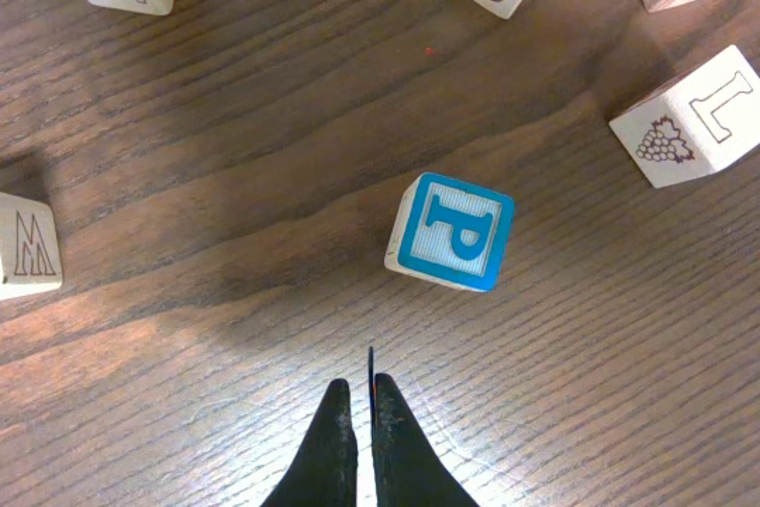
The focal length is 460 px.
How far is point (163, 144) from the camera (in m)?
0.162
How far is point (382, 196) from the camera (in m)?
0.165
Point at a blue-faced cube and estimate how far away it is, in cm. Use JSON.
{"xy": [455, 217], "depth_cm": 13.4}
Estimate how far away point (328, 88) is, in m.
0.167
